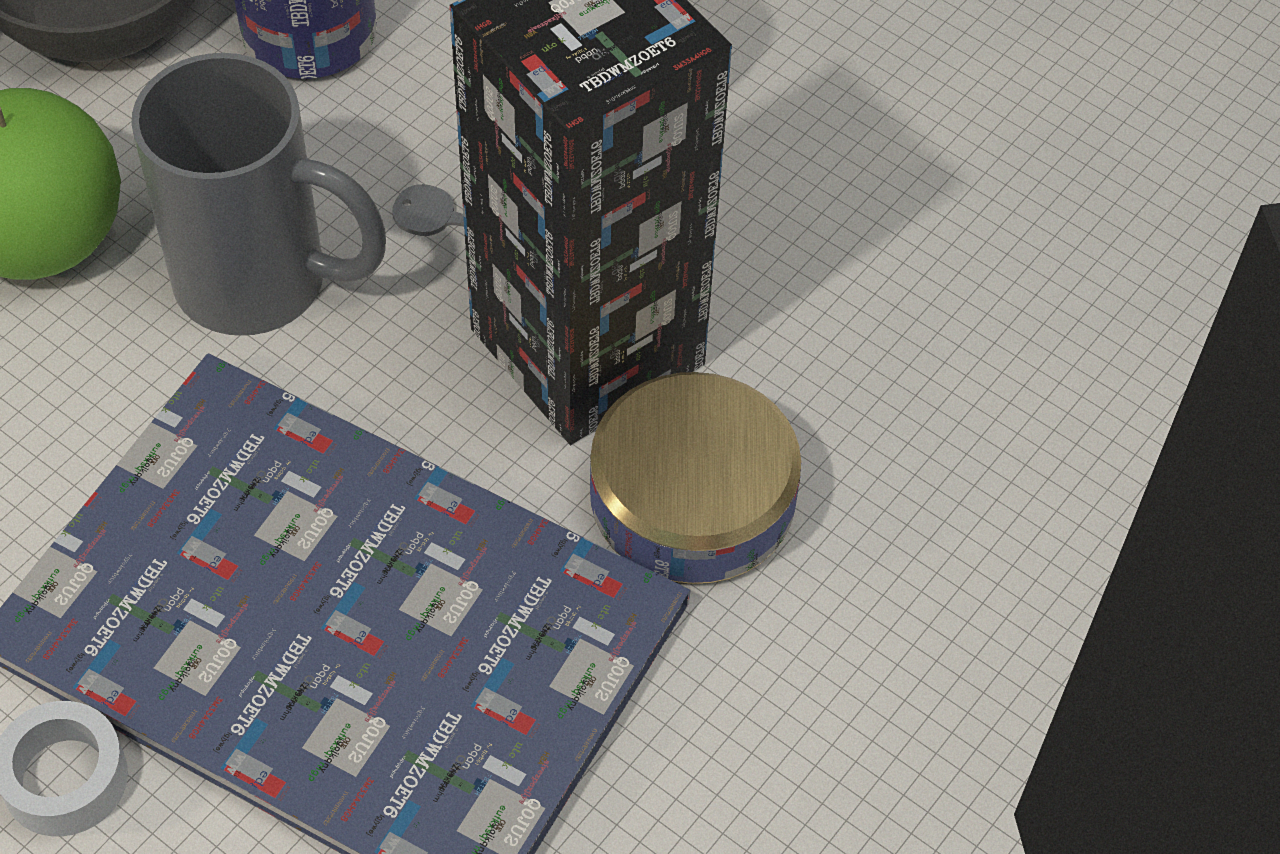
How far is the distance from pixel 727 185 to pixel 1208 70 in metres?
0.243

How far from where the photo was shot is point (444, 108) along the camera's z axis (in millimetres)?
1040

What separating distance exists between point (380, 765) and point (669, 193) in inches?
9.52

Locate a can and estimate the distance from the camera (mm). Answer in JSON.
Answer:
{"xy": [694, 476], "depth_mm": 890}

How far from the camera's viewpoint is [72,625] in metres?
0.873

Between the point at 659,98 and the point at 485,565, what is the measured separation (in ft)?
0.690

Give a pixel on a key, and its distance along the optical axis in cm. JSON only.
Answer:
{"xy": [425, 210], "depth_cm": 100.2}

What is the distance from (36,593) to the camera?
880 millimetres

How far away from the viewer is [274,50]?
1027 mm

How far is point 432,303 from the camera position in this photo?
3.207ft

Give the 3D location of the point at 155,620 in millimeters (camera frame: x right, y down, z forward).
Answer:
(-190, 76, 875)

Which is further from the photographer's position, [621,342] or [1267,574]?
[621,342]

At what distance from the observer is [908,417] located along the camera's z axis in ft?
3.119

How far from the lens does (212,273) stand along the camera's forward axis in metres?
0.929

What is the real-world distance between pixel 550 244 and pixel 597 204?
32mm

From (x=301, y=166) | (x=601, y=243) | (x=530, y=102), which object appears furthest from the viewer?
(x=301, y=166)

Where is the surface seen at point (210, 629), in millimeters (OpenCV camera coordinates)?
(-168, 79, 873)

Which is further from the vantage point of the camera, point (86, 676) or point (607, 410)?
point (607, 410)

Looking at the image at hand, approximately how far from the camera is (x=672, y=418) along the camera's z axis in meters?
0.905
